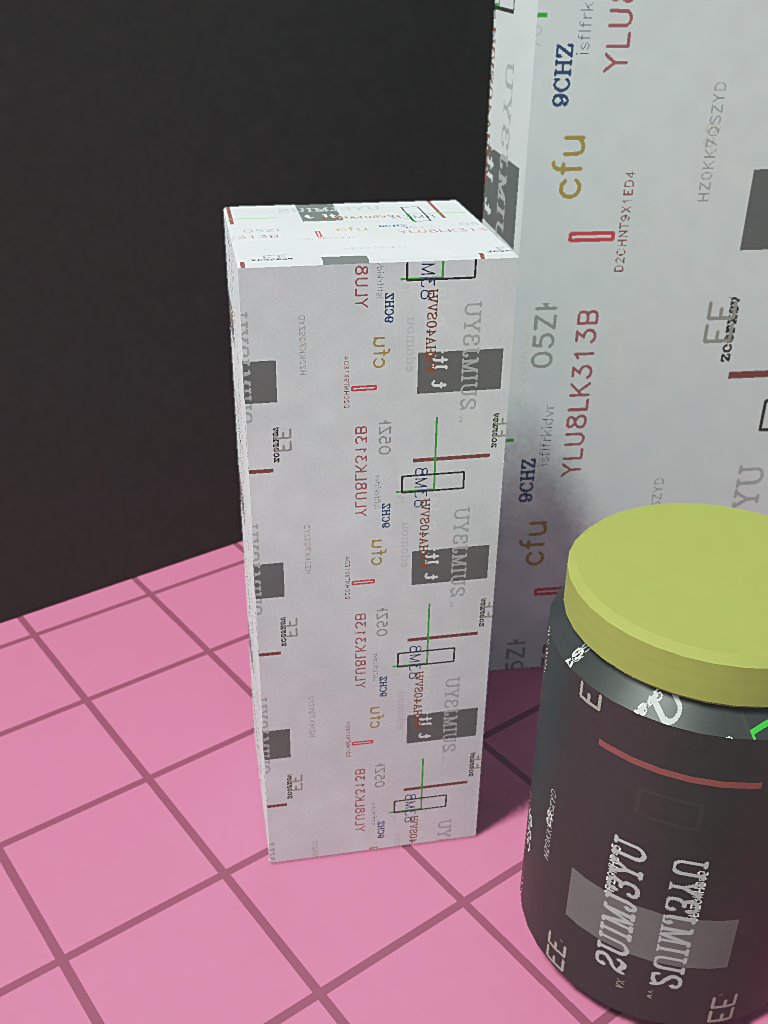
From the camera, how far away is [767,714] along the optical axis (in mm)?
248

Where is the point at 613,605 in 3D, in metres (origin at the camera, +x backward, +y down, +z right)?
(-0.260, 0.023, 0.057)

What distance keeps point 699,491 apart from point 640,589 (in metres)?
0.17

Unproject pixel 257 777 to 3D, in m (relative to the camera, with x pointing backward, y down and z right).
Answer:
(-0.390, 0.098, -0.047)

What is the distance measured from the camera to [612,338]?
383 mm

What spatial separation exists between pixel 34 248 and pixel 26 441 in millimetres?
82

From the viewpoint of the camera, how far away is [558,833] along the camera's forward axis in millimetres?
294

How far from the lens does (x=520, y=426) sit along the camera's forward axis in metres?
0.39

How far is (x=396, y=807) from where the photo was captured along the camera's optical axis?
0.35m

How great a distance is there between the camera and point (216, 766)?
39.5 centimetres

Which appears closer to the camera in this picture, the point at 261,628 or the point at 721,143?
the point at 261,628

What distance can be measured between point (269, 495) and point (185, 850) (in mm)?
144

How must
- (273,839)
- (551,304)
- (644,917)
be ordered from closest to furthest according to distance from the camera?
(644,917) < (273,839) < (551,304)

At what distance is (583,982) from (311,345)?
7.77 inches

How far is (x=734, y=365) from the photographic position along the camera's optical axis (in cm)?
39.5

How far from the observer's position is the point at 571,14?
0.33 meters

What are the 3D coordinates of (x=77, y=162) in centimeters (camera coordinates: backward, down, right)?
(-41.5, -13.8, -12.1)

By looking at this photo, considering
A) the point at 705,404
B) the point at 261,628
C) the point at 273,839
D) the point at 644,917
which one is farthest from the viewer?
the point at 705,404

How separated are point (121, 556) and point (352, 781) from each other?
0.676ft

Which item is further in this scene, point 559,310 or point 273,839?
point 559,310

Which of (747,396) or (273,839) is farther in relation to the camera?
(747,396)

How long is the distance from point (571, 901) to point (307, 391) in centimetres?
16.0

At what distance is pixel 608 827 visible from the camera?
0.902 feet
